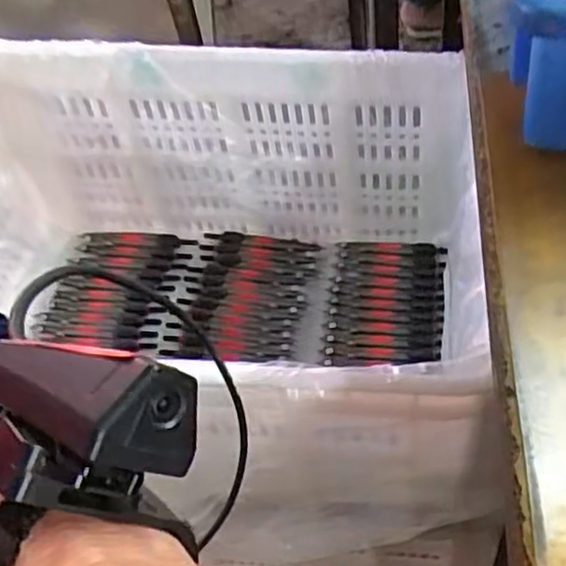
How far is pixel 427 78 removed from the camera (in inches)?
23.70

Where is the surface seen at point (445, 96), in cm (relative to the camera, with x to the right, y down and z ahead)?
(14.5, -15.7, 61.1)

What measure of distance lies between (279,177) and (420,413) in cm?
36.7

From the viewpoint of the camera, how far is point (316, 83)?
0.633 meters

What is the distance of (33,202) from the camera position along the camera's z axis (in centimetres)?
76.8

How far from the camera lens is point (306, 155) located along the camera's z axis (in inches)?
27.41

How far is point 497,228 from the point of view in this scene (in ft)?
1.012

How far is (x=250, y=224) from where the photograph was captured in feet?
2.570

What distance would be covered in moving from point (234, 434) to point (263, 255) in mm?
297

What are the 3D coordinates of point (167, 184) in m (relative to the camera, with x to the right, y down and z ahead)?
(-0.110, -0.093, 0.759)

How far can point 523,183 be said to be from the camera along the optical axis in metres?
0.324

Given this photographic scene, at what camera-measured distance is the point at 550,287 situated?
277mm

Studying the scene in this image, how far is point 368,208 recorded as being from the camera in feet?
2.411

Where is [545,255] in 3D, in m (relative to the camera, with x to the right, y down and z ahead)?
(0.116, -0.012, 0.290)
